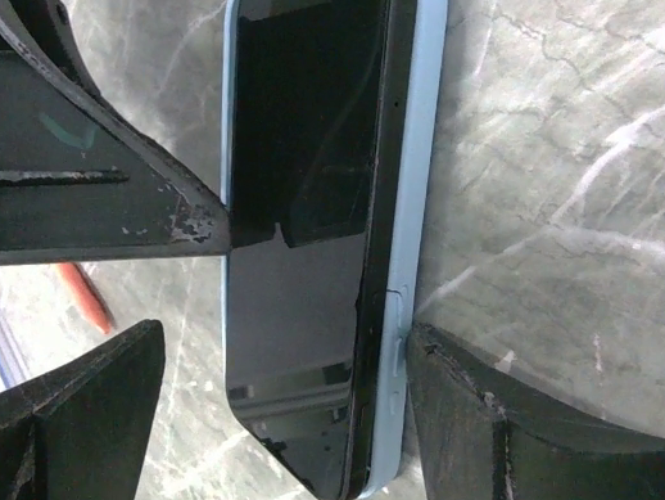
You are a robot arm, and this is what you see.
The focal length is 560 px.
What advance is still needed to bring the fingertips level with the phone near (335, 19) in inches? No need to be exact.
about 2 inches

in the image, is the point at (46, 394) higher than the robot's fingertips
no

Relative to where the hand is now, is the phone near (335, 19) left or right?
right

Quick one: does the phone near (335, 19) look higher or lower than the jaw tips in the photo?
higher

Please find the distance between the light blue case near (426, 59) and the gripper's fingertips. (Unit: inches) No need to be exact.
about 3 inches

